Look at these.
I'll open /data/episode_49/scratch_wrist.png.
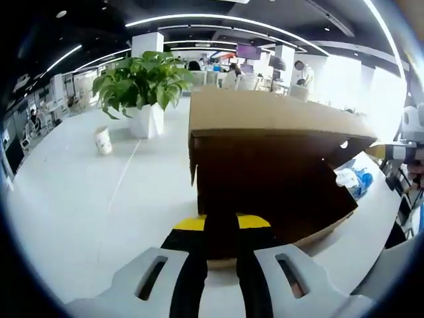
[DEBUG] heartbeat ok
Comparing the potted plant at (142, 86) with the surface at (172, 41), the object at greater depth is the surface at (172, 41).
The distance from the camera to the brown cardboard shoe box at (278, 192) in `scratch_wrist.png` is 286mm.
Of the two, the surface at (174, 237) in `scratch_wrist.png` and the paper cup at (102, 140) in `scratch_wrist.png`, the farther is the paper cup at (102, 140) in `scratch_wrist.png`.
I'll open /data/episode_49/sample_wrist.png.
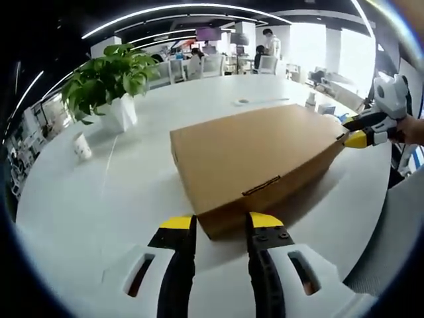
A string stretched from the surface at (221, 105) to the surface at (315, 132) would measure 383mm.
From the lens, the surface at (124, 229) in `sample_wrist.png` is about 174mm away.
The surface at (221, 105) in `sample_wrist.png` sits 505mm from the camera.
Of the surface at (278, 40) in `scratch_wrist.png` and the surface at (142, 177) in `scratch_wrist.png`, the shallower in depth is the surface at (142, 177) in `scratch_wrist.png`.
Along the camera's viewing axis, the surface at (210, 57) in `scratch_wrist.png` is 5233mm out.
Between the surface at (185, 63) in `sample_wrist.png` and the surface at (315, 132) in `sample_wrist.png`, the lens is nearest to the surface at (315, 132) in `sample_wrist.png`.
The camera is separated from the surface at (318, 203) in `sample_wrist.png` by 193mm.
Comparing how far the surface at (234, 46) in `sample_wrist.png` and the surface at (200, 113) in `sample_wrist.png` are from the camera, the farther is the surface at (234, 46) in `sample_wrist.png`.
